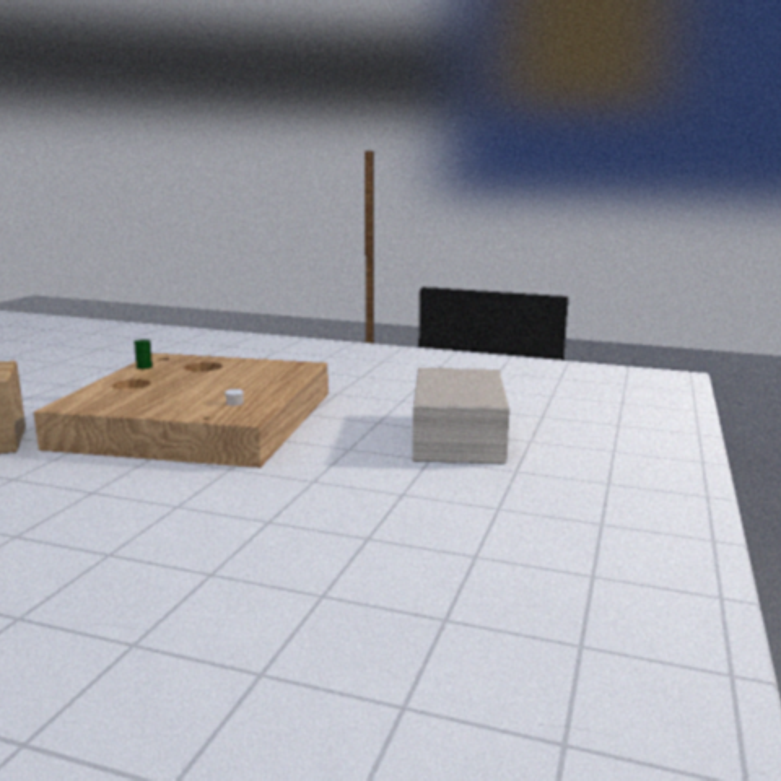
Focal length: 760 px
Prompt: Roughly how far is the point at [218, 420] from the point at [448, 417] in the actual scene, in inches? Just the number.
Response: 5

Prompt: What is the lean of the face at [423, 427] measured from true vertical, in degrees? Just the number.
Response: 0

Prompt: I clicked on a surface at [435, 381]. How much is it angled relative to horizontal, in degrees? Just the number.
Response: 0

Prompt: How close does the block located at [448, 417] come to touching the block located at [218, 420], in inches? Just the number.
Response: 3

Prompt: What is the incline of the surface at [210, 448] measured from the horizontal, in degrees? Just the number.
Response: 90

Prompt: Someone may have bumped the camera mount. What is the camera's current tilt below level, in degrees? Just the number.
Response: 17

